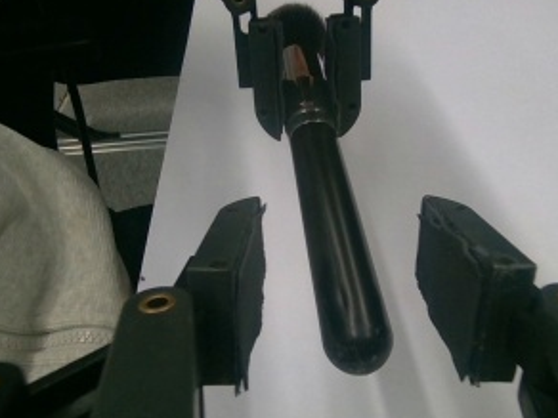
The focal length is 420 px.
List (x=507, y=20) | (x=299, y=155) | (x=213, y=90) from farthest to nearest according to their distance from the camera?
(x=507, y=20)
(x=213, y=90)
(x=299, y=155)

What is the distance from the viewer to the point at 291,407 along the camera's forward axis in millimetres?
165

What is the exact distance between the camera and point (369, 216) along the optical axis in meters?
0.230

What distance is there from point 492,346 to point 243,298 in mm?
46

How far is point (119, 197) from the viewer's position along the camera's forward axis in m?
1.250

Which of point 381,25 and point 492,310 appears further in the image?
point 381,25

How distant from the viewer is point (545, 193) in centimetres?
23.4

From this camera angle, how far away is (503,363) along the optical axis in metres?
0.073

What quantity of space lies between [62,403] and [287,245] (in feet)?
0.525

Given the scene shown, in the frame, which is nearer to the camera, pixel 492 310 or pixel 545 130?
pixel 492 310

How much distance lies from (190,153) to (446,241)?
8.84 inches

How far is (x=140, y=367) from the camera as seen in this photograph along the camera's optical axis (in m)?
0.058

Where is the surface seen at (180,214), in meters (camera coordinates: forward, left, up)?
(0.243, 0.056, -0.003)

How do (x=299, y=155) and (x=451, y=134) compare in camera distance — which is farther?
(x=451, y=134)

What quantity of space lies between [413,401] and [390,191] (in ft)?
0.392

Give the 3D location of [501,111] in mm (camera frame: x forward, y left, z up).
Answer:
(291, -162, 71)

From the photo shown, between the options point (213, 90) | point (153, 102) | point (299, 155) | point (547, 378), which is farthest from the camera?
point (153, 102)

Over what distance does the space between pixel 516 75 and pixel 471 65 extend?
0.121ft

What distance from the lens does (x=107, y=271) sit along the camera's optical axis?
244 mm

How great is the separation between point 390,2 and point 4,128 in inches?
14.87

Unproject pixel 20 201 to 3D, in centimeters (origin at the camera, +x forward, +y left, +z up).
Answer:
(26.1, 15.7, 0.5)

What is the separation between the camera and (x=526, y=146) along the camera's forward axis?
263mm

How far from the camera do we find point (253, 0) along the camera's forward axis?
0.135 metres
